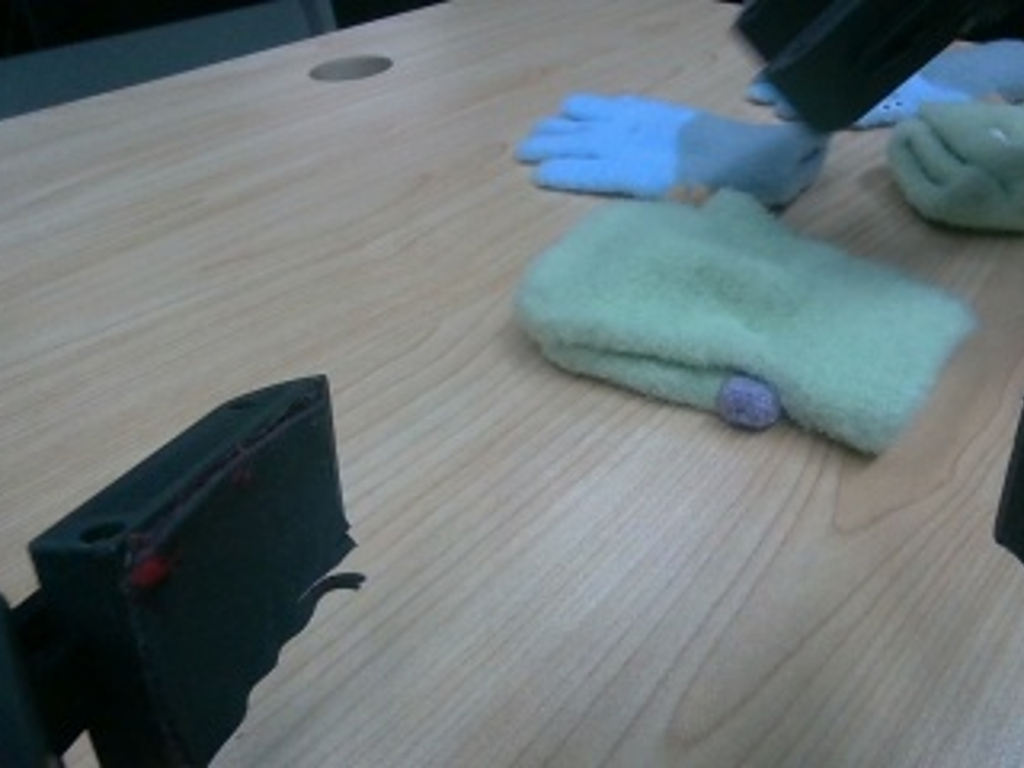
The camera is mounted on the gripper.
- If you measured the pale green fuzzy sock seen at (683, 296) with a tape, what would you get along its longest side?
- 10.7 cm
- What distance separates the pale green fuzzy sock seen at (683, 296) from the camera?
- 18.8 cm
